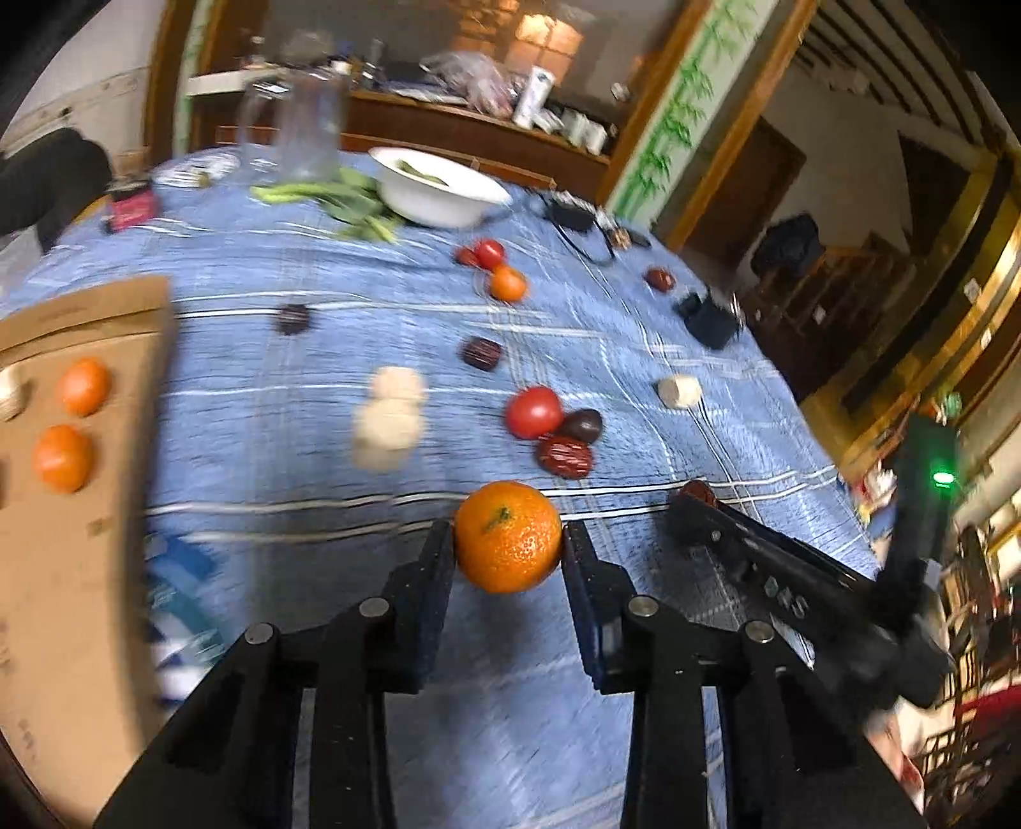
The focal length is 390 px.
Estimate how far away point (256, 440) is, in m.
0.162
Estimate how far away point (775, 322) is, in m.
2.503
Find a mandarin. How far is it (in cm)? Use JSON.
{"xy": [508, 546], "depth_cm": 10.8}
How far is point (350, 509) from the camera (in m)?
0.160
